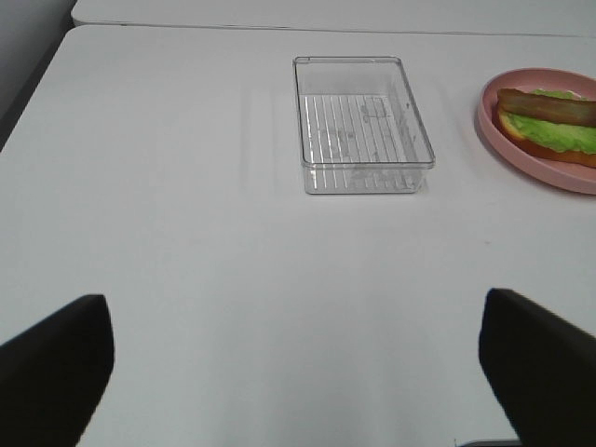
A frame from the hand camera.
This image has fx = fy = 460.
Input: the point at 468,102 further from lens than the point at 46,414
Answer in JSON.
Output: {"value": true}
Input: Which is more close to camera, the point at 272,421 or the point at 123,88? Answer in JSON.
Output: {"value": "point at 272,421"}
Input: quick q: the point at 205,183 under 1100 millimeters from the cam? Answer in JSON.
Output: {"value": true}
